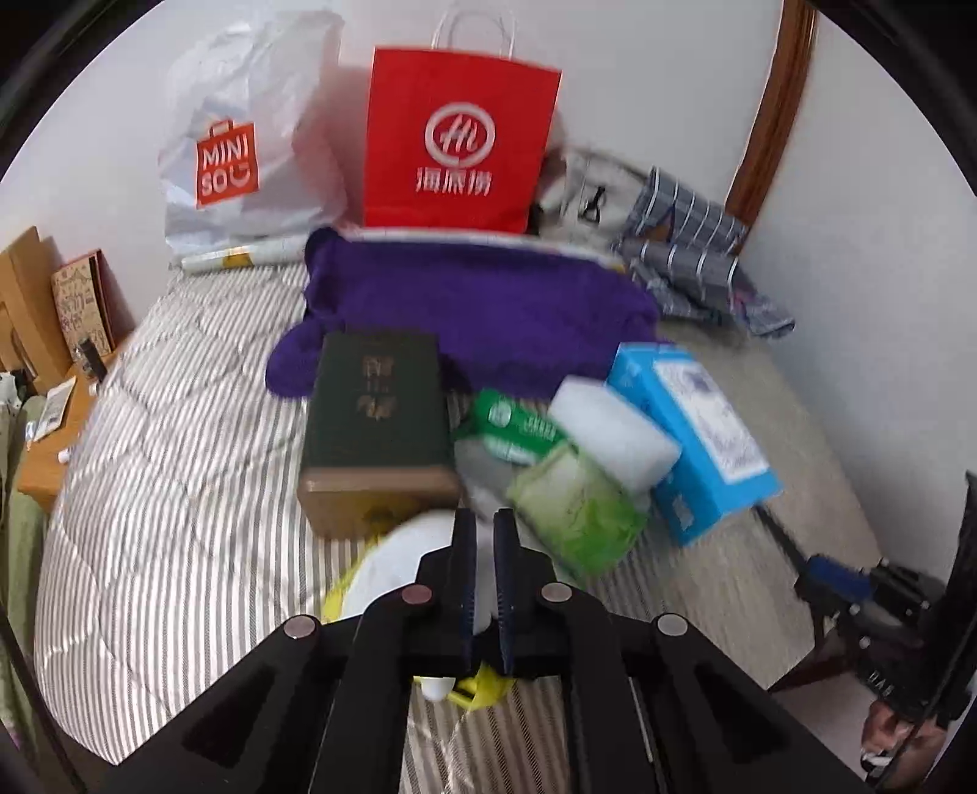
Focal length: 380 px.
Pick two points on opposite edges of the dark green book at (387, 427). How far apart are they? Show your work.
Physical span: about 7.6 cm
Edges: (304, 442), (447, 418)
Span in pixels = sqrt((447 - 304)^2 + (442 - 418)^2) = 145 px
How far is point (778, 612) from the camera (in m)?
0.214
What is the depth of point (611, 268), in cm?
42.7
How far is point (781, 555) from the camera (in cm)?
25.0
